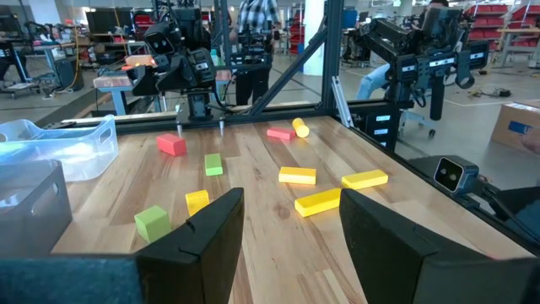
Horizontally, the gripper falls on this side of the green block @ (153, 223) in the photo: right
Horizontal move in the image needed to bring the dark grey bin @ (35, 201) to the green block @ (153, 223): right.
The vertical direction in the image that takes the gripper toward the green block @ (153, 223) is down.
